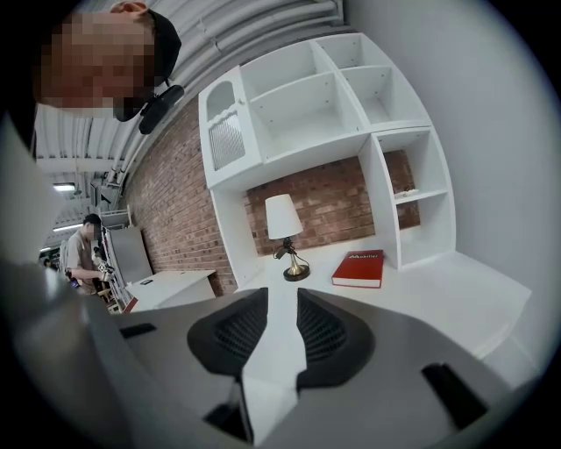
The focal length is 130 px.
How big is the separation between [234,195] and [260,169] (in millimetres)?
290

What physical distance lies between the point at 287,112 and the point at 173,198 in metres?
1.363

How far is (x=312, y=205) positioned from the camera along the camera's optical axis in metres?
0.764

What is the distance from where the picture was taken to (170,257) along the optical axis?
4.467 ft

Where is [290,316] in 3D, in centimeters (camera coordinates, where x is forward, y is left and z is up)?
(35.9, -2.5, -28.7)

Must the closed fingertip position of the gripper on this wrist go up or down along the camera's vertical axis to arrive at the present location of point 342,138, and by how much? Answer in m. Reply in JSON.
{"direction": "up", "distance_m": 0.346}

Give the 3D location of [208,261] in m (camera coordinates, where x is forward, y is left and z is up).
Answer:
(1.113, 0.688, -0.362)

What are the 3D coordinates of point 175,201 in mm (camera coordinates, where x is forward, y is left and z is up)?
(1174, 1126, 226)

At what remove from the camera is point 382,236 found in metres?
0.515

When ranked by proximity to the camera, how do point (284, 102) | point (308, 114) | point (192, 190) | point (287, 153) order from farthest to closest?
point (192, 190) > point (308, 114) > point (284, 102) > point (287, 153)

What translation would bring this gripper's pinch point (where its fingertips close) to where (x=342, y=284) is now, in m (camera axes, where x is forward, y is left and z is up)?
(0.327, -0.224, -0.172)

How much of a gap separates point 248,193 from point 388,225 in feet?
2.651

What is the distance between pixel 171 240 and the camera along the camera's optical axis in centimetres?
129.6

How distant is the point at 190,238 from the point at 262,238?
31.95 inches

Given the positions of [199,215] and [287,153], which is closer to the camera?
[287,153]

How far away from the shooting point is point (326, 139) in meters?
0.411

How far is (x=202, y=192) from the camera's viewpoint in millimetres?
1022

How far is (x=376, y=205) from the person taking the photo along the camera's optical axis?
0.523 metres

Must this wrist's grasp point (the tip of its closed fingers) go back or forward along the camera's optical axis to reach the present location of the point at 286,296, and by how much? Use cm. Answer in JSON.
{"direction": "forward", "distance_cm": 36.2}

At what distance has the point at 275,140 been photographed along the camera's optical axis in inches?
27.81

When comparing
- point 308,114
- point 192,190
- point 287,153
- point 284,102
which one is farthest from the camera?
point 192,190

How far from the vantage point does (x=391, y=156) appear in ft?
1.928

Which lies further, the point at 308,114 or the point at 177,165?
the point at 177,165

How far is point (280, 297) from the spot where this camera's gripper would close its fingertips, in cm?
43.2

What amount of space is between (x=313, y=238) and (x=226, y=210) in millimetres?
518

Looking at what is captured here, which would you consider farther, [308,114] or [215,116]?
[308,114]

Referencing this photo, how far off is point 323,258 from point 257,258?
408 mm
